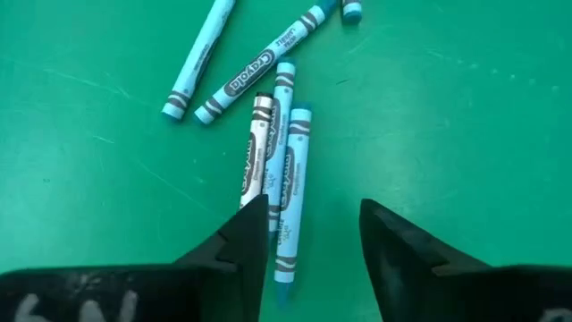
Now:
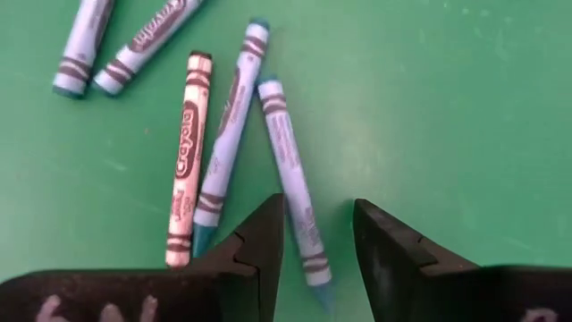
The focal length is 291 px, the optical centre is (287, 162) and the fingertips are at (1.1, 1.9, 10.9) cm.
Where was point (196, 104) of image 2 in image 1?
[254, 134]
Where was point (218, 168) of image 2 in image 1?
[274, 183]
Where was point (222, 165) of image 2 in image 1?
[275, 180]
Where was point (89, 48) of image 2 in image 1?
[191, 85]
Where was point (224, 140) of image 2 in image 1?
[274, 161]
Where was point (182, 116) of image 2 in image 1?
[247, 145]
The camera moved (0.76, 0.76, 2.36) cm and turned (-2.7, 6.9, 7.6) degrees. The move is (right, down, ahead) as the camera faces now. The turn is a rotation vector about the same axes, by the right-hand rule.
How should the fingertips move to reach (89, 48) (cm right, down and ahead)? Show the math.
Match in image 1: (191, 85)
Lens distortion: small
Without the rotation = (191, 85) rotated by (2.7, -6.9, -7.6) degrees = (138, 83)
Parallax in x = 138 − 89 = 49 px
Pixels from centre = 138 − 287 = -149 px
Depth = (focal length × move right − pixels from centre × move ahead) ÷ parallax = (291 × 0.76 − (-149) × 2.36) ÷ 49 = (221.16 − (-351.64)) ÷ 49 = 572.8 ÷ 49 = 11.7 cm
Right of the camera = (x − centre x) × depth ÷ focal length = (89 − 287) × 11.7 ÷ 291 = -8.0 cm
Down from the camera = (y − centre y) × depth ÷ focal length = (48 − 162) × 11.7 ÷ 291 = -4.6 cm
From the fingertips = (right, down, depth) − fingertips = (-8.0, -4.6, 11.7) − (1.1, 1.9, 10.9) = (-9.1, -6.5, 0.8) cm
Between the fingers? no
